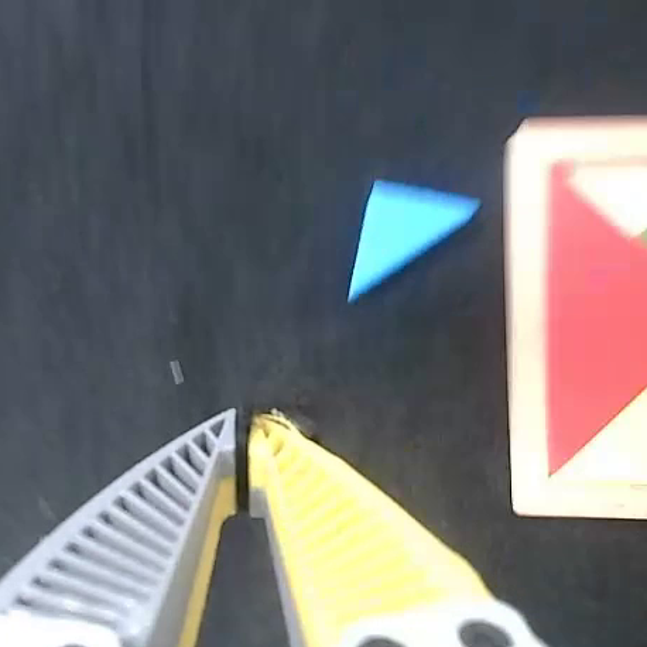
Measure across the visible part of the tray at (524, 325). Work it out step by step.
Real size ≈ 12.4 cm
Opposite edges: (623, 117), (623, 519)
Size in the image = 519 - 117 = 402 px
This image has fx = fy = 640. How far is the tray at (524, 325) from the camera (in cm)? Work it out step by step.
Depth = focal length · real size / size in the image = 640 · 12.4 / 402 = 19.7 cm
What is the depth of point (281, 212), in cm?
22.3
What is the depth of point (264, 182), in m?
0.23
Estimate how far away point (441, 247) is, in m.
0.21
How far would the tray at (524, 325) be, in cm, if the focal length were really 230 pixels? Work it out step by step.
Depth = focal length · real size / size in the image = 230 · 12.4 / 402 = 7.1 cm
